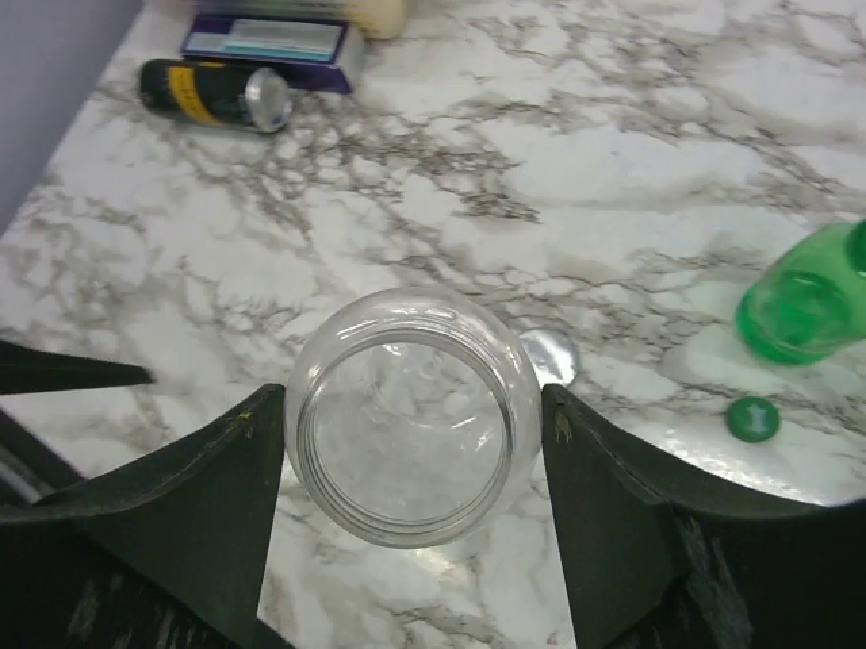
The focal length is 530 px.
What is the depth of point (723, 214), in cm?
38.8
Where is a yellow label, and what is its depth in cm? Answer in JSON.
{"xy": [181, 77], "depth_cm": 49.0}
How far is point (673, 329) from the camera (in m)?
0.378
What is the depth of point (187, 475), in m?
0.087
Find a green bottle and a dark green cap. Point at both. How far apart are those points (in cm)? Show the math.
Green bottle: at (801, 311), depth ≈ 28.0 cm
Dark green cap: at (753, 419), depth ≈ 33.8 cm
Difference across the image ≈ 6.8 cm
Depth difference = 33.8 − 28.0 = 5.8 cm
Straight-line distance = √(difference across the image² + depth difference²) = √(6.8² + 5.8²) = 8.9 cm
